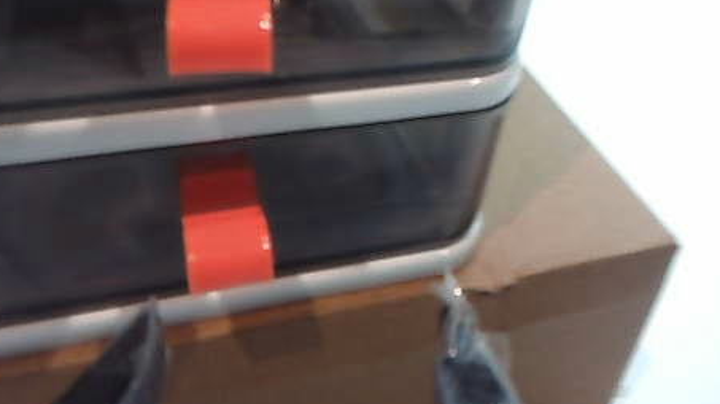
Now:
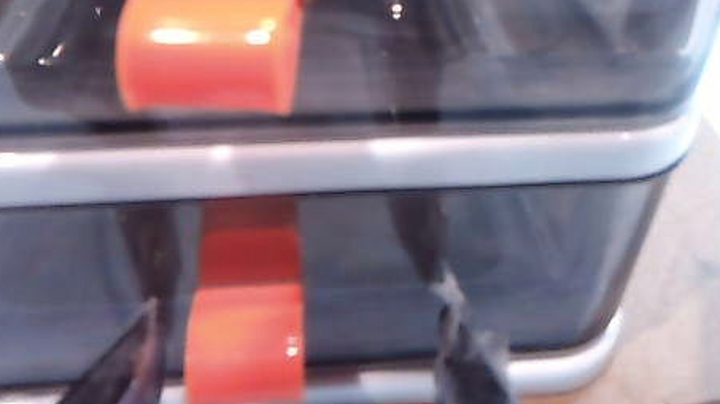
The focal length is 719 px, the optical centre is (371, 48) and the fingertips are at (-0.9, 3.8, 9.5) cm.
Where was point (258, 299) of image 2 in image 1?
[232, 218]
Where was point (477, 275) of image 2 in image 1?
[378, 197]
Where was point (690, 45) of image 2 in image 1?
[513, 18]
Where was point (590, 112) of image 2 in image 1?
[452, 66]
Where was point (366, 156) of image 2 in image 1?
[308, 106]
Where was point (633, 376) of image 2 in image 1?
[492, 258]
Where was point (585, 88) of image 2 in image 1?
[447, 50]
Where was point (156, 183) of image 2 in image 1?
[164, 134]
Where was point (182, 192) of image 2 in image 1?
[183, 140]
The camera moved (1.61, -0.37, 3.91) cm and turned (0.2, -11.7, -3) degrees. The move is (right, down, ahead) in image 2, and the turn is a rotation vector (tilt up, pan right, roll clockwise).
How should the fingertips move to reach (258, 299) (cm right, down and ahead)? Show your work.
Match in image 1: (232, 218)
Lens distortion: small
With the camera's turn undone = (232, 218) rotated by (-0.2, 11.7, 3) degrees = (372, 214)
Shift in x = 372 − 258 = 114 px
Pixels from centre = 372 − 371 = 1 px
Depth = (focal length × move right − pixels from centre × move ahead) ÷ shift = (719 × 1.61 − 1 × 3.91) ÷ 114 = (1157.59 − 3.91) ÷ 114 = 1153.68 ÷ 114 = 10.1 cm
Right of the camera = (x − centre x) × depth ÷ focal length = (258 − 371) × 10.1 ÷ 719 = -1.6 cm
Down from the camera = (y − centre y) × depth ÷ focal length = (299 − 48) × 10.1 ÷ 719 = 3.5 cm
Offset = (right, down, depth) − fingertips = (-1.6, 3.5, 10.1) − (-0.9, 3.8, 9.5) = (-0.7, -0.3, 0.6) cm
Between the fingers? maybe
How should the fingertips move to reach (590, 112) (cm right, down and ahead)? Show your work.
Match in image 1: (452, 66)
Lens distortion: small
With the camera's turn undone = (452, 66) rotated by (-0.2, 11.7, 3) degrees = (605, 78)
Shift in y = 78 − 112 = -34 px
Pixels from centre = 78 − 48 = 30 px
Depth = (focal length × move down − pixels from centre × move ahead) ÷ shift = (719 × (-0.37) − 30 × 3.91) ÷ (-34) = (-266.03 − 117.3) ÷ (-34) = -383.33 ÷ (-34) = 11.3 cm
Right of the camera = (x − centre x) × depth ÷ focal length = (590 − 371) × 11.3 ÷ 719 = 3.4 cm
Down from the camera = (y − centre y) × depth ÷ focal length = (112 − 48) × 11.3 ÷ 719 = 1.0 cm
Offset = (right, down, depth) − fingertips = (3.4, 1.0, 11.3) − (-0.9, 3.8, 9.5) = (4.3, -2.8, 1.8) cm
Between the fingers? no
